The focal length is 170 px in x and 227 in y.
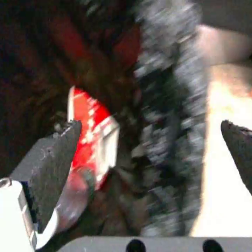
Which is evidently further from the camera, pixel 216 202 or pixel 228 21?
pixel 228 21

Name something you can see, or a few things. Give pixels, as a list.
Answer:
- red snack bag [90, 136]
- clear bottle [74, 195]

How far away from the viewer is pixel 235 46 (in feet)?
3.12

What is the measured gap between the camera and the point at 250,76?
1025 mm

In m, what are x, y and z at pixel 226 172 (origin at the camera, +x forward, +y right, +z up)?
(0.556, 0.343, -0.119)

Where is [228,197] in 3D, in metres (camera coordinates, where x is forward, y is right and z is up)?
(0.504, 0.318, -0.166)

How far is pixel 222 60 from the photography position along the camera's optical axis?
0.98 m

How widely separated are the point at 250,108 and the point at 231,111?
0.485ft

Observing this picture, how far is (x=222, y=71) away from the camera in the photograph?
967 mm

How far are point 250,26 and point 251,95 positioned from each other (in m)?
0.28

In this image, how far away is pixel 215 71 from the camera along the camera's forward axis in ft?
3.10

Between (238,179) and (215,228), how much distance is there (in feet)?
0.62

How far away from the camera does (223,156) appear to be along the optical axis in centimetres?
59.4

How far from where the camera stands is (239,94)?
0.86m

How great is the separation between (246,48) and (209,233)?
1007 millimetres

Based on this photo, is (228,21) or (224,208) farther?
(228,21)

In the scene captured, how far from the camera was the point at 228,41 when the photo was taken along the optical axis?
0.88 metres
